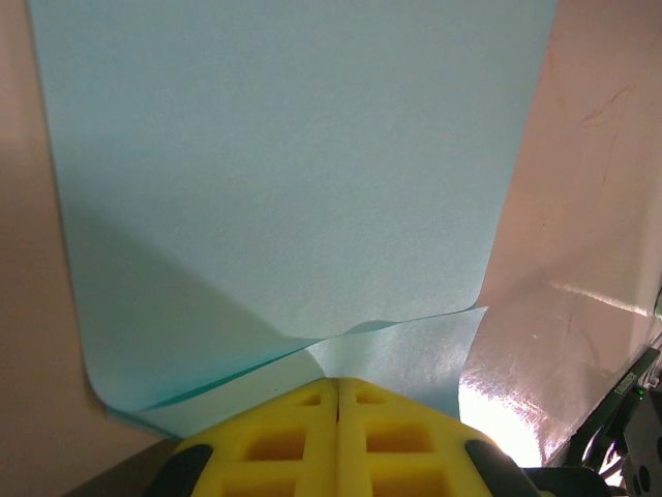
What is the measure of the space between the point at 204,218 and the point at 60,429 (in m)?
0.035

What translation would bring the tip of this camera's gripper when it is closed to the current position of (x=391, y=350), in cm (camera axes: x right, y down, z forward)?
(1.4, -0.9, 1.0)

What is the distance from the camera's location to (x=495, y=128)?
4.05 inches

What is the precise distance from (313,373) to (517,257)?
3.37 inches

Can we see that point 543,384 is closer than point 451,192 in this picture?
No

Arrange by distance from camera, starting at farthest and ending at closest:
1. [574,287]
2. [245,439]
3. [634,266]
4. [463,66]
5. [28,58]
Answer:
[634,266] > [574,287] > [463,66] > [245,439] > [28,58]

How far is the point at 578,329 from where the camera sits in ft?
0.712

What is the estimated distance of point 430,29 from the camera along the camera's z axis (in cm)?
7.7

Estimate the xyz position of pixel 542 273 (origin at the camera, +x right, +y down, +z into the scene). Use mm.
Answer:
(81, 10, 155)

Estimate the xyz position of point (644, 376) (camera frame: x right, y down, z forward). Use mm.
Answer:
(310, 127, 398)

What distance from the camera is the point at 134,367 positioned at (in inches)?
2.38

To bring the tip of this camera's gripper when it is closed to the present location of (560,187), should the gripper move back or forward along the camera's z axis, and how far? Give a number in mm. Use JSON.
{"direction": "forward", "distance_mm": 47}

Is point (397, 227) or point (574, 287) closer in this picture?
point (397, 227)

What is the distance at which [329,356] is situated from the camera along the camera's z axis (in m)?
0.088

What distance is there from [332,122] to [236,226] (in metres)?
0.024

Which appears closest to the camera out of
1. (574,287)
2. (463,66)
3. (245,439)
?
(245,439)

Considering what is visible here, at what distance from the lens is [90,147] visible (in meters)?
0.048

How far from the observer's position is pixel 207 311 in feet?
0.214

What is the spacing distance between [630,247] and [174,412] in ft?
0.858

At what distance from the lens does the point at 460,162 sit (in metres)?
0.097

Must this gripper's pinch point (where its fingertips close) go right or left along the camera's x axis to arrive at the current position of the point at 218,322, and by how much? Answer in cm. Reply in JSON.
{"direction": "left", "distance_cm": 2.0}

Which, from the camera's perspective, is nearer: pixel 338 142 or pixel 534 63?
pixel 338 142

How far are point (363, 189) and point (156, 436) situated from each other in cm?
5.6

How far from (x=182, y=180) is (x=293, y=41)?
0.086 ft

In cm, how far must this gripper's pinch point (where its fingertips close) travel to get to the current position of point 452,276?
4.6

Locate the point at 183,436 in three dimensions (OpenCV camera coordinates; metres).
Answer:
(-0.026, 0.032, 0.070)

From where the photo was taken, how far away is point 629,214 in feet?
0.686
